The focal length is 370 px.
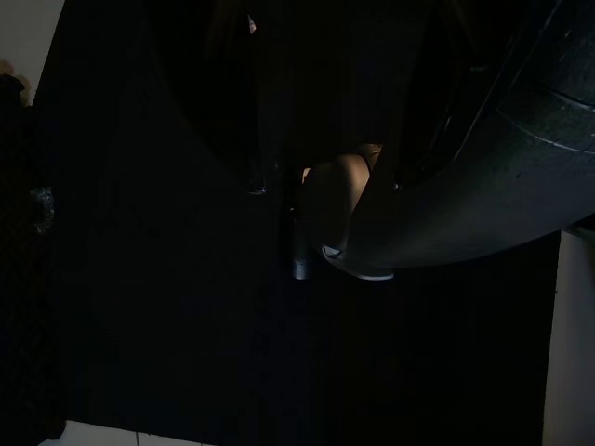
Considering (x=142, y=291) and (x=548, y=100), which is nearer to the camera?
(x=548, y=100)

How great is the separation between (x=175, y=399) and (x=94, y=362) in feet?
0.44

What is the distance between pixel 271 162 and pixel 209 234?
0.16 metres

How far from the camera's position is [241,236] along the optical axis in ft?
1.98

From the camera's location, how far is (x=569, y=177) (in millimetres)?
119

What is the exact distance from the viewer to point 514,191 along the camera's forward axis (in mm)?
137

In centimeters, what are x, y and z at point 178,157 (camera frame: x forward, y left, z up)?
(60.4, 19.9, 11.8)

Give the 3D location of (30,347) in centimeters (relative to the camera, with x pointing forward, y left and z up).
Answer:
(52.9, 39.6, -17.4)

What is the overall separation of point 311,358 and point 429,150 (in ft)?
1.77

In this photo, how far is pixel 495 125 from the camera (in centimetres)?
11.0

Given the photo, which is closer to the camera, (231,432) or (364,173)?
(364,173)

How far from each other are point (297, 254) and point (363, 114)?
0.27m

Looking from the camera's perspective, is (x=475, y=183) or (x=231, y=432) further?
(x=231, y=432)

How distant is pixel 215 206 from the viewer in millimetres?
603

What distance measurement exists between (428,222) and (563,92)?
0.262ft

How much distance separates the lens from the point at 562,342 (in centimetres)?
65.0

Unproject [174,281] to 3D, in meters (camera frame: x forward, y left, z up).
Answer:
(0.587, 0.201, -0.084)

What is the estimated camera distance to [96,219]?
1.895 ft

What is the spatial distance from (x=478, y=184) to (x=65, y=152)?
630 millimetres

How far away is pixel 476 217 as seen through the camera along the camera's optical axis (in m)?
0.15

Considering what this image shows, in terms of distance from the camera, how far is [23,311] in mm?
537

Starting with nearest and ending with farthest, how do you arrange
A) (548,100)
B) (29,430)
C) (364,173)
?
(548,100)
(364,173)
(29,430)

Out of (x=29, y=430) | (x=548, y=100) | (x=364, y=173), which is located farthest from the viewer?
(x=29, y=430)
